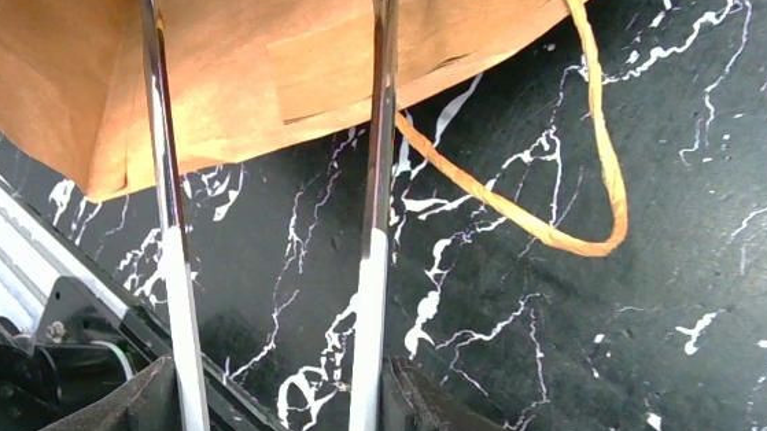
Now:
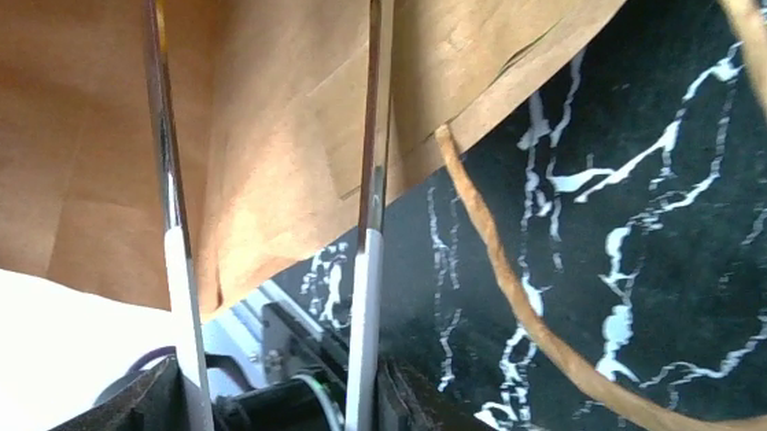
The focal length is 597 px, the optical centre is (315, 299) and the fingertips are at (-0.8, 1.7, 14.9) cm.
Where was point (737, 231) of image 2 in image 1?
[516, 249]
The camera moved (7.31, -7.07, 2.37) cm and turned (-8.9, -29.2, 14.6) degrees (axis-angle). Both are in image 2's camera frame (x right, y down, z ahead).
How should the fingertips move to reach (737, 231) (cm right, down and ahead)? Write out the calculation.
Match in image 1: (516, 249)
Lens distortion: small
Without the rotation = (516, 249) rotated by (8.9, 29.2, -14.6) degrees = (942, -12)
Disparity in y = -12 - 231 = -243 px
Pixels from centre = -12 - 299 = -311 px
Depth = (focal length * move down - pixels from centre * move ahead) / disparity = (597 * (-7.07) - (-311) * 2.37) / (-243) = (-4220.79 - (-737.07)) / (-243) = -3483.72 / (-243) = 14.3 cm
Right of the camera ~ 10.3 cm
Down from the camera ~ -1.7 cm
From the fingertips = (right, down, depth) - fingertips = (10.3, -1.7, 14.3) - (-0.8, 1.7, 14.9) = (11.1, -3.4, -0.6) cm
Is that point where the fingertips would close? no
